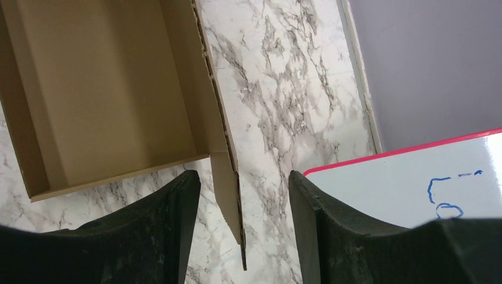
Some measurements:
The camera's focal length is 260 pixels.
Tell me which way the cardboard seen at (112, 103) should move sideways to be centred in the frame. right
Does the gripper lie to the left of the whiteboard seen at (417, 184)? yes
Quick check: if the gripper pushes 20 cm straight ahead, do the fingertips go beyond the whiteboard seen at (417, 184)? yes
Would the fingertips overshoot the cardboard seen at (112, 103) if the gripper advanced 39 cm? yes
In image coordinates, must the cardboard seen at (112, 103) move up or down to reach the whiteboard seen at (417, 184)? down
